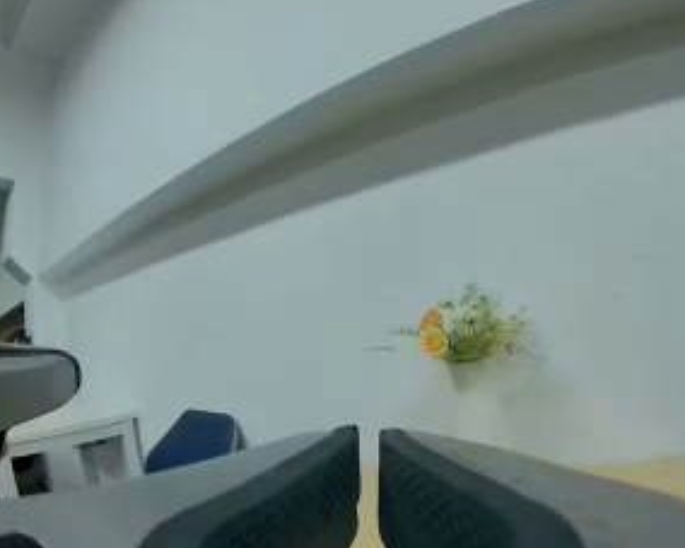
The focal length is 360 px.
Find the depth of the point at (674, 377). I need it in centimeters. ~47.2 cm
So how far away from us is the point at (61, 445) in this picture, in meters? ~1.207 m
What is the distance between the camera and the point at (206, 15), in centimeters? ~99.8 cm
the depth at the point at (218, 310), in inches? ~44.7 in
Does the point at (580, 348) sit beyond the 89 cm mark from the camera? no
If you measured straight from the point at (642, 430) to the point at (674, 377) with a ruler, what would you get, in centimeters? ~10.7 cm
